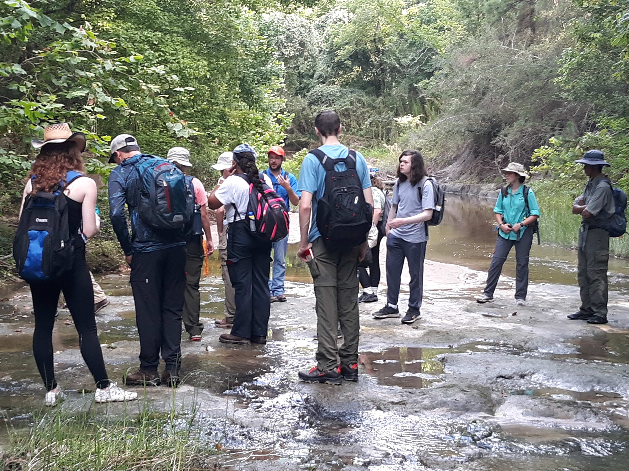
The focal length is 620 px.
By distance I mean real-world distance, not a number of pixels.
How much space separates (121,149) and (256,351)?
2235 mm

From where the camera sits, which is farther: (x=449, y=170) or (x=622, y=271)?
(x=449, y=170)

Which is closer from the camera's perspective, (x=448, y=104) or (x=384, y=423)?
(x=384, y=423)

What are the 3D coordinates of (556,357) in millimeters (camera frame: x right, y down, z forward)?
(2217, 1115, 5719)

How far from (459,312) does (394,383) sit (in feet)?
9.17

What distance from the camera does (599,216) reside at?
269 inches

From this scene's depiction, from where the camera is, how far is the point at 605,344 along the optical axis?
613 centimetres

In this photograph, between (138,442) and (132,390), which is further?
(132,390)

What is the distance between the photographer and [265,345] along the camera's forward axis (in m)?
6.00

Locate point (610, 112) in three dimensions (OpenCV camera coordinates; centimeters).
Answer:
(790, -329, 1667)

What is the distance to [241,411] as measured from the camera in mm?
4125

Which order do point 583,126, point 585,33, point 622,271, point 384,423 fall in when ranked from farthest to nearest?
point 583,126 > point 585,33 > point 622,271 > point 384,423

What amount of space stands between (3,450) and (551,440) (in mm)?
3032

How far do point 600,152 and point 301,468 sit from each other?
214 inches

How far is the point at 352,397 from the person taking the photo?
4.48 meters

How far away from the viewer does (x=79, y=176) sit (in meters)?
4.15

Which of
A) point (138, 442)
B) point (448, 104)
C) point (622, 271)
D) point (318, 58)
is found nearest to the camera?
point (138, 442)

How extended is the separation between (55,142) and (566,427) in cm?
378

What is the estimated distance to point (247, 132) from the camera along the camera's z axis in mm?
16281

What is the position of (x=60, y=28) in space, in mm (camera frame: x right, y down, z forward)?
(-2736, -2234, 6723)

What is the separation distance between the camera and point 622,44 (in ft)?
24.1

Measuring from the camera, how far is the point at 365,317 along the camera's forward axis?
7.32m

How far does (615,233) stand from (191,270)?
4.61m
